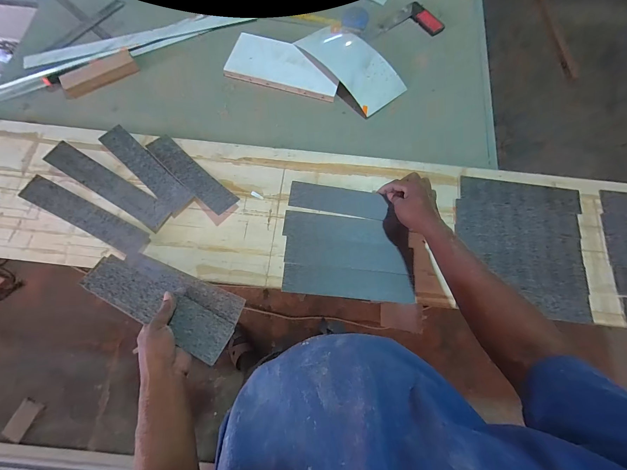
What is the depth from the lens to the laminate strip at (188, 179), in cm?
58.9
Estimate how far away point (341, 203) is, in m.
0.582
